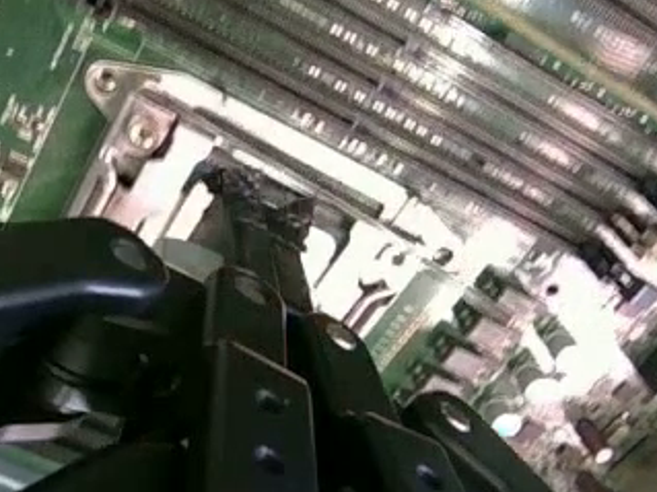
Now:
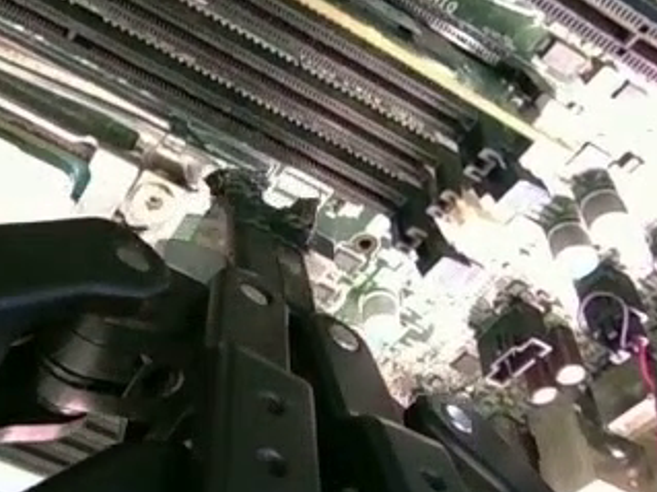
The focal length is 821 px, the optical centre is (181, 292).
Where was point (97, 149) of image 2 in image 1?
[357, 219]
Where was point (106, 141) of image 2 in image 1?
[362, 211]
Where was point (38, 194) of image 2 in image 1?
hidden
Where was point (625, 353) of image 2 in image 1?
out of view
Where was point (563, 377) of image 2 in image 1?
out of view
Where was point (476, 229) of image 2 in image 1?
out of view
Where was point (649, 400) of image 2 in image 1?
out of view
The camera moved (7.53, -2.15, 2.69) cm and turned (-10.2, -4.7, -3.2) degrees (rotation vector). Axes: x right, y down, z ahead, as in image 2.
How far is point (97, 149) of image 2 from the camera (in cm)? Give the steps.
Match in image 1: (357, 219)
Lens distortion: small
Without the rotation = (357, 219) rotated by (10.2, 4.7, 3.2) degrees = (444, 77)
Shift in x = 444 - 97 = 347 px
Pixels from centre = 444 - 181 = 263 px
Depth = (focal length · move right - pixels from centre · move ahead) / shift = (821 · 7.53 - 263 · 2.69) / 347 = (6182.13 - 707.47) / 347 = 5474.66 / 347 = 15.8 cm
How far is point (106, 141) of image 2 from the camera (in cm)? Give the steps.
Match in image 1: (362, 211)
Lens distortion: small
Without the rotation = (362, 211) rotated by (10.2, 4.7, 3.2) degrees = (450, 68)
Shift in x = 450 - 106 = 344 px
Pixels from centre = 450 - 181 = 269 px
Depth = (focal length · move right - pixels from centre · move ahead) / shift = (821 · 7.53 - 269 · 2.69) / 344 = (6182.13 - 723.61) / 344 = 5458.52 / 344 = 15.9 cm
